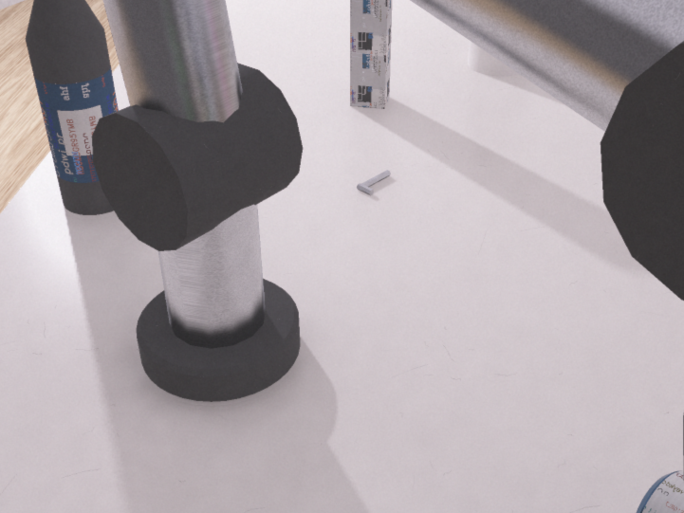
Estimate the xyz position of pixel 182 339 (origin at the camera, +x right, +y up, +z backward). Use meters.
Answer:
(-0.128, -0.067, -0.673)

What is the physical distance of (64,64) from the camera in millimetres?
799

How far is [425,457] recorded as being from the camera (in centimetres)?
61.8

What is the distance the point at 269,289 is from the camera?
0.728 metres

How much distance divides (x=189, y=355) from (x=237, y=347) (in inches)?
1.51

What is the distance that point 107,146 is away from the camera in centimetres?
58.0

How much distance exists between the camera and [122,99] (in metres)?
1.141

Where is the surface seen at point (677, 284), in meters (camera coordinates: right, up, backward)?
(0.121, -0.010, -0.304)

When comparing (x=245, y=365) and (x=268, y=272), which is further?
(x=268, y=272)

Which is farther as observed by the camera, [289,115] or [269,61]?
[269,61]

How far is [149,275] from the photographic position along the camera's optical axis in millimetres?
805

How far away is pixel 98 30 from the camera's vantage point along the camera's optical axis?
81.2 cm

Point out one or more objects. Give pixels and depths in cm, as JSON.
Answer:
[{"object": "hex key", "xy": [371, 182], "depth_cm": 93.9}]

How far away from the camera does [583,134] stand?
1.044 metres

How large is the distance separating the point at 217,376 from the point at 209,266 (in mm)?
89

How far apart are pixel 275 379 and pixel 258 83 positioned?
23.6 centimetres

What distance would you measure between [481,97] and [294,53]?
12.10 inches

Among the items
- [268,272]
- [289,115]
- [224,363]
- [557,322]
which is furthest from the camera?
[268,272]
